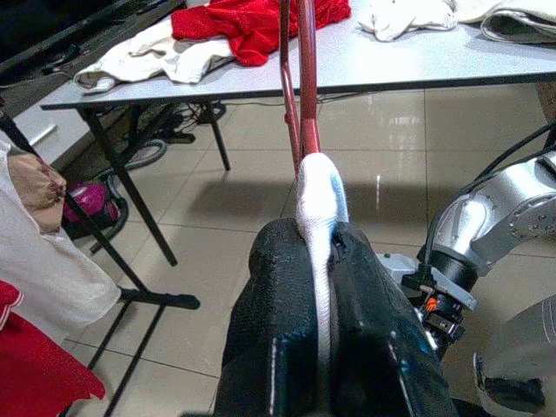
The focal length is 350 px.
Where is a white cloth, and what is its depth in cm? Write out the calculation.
Pixel: (391, 17)
Edge pixels: (360, 20), (457, 20)
Size in pixels = 457 - 360 = 97 px
Real size ≈ 20.3 cm
Depth = focal length × real size / size in pixels = 350 × 20.3 / 97 = 73.2 cm
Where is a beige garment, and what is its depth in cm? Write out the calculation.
Pixel: (39, 186)
Edge pixels: (25, 154), (60, 225)
Size in pixels = √((60 - 25)² + (225 - 154)²) = 79 px
Real size ≈ 15.8 cm
Depth = focal length × real size / size in pixels = 350 × 15.8 / 79 = 70.0 cm
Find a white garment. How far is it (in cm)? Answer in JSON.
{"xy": [70, 293], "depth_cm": 86.7}
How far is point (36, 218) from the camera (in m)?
0.716
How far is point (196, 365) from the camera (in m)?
1.031
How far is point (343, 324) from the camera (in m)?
0.062
